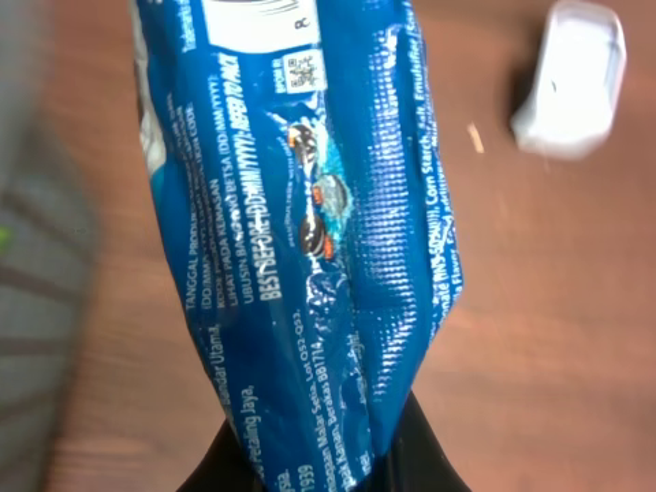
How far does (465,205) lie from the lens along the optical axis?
515 mm

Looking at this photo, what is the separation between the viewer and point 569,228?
0.533m

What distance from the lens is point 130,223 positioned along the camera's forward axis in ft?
1.443

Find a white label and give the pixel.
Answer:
(256, 17)

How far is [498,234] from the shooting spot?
1.685 feet

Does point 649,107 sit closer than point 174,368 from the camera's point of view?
No

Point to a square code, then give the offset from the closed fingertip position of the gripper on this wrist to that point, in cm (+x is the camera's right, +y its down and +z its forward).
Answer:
(306, 73), offset (0.0, -5.9, -3.1)

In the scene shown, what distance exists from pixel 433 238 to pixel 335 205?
16 mm

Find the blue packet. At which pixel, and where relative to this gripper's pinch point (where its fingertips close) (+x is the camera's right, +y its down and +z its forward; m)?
(305, 205), offset (0.000, -0.040, -0.033)

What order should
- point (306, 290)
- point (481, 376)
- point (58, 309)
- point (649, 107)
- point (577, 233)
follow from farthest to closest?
point (649, 107) > point (577, 233) > point (481, 376) > point (58, 309) > point (306, 290)

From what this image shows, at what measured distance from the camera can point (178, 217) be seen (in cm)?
6.7

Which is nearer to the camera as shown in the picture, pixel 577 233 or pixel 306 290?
pixel 306 290

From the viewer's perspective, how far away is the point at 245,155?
2.44 inches

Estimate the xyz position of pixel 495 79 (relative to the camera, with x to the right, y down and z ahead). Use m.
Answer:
(0.213, -0.211, 0.567)

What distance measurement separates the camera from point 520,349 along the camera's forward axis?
1.586ft

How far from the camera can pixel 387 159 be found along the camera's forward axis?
0.217ft

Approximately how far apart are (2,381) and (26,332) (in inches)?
1.70

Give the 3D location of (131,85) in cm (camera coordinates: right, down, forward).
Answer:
(-21.3, -17.4, 47.5)

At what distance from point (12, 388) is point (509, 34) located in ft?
2.223
